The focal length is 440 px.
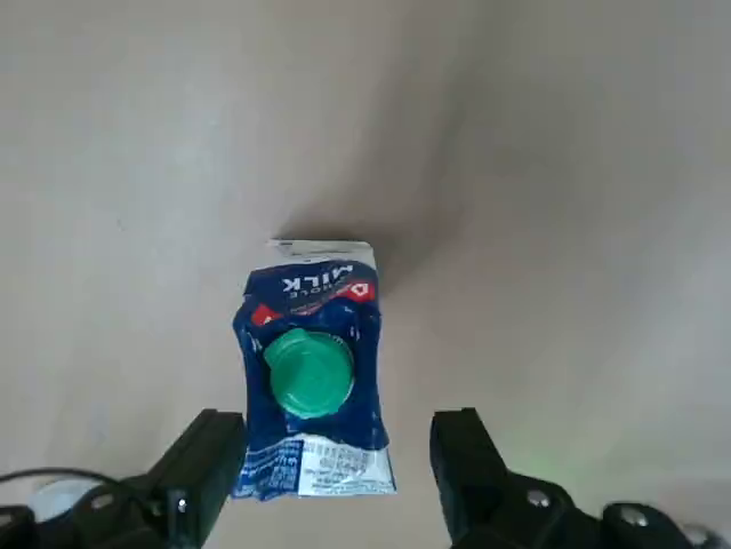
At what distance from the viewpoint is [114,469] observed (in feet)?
1.291

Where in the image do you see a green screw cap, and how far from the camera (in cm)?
(310, 374), 16.8 cm

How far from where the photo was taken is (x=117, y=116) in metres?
0.307

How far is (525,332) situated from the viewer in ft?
1.266

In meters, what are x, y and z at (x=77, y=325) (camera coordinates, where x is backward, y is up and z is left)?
(-0.350, -0.037, 0.234)

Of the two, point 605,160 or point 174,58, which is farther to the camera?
point 605,160

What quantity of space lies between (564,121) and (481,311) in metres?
0.162

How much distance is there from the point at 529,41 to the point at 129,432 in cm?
45.1

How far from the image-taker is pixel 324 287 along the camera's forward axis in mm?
191

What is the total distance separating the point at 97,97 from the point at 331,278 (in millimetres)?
236

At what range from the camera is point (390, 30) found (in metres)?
0.305

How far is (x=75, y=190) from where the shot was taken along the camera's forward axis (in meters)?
0.319

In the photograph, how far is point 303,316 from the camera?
173mm

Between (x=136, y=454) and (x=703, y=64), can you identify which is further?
(x=136, y=454)

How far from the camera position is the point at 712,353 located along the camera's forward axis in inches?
16.12

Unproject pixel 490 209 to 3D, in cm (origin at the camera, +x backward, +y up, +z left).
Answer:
(-35.0, 5.5, -9.6)

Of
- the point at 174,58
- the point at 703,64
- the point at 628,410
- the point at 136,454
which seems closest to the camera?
the point at 174,58

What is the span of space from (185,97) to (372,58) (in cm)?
13.4
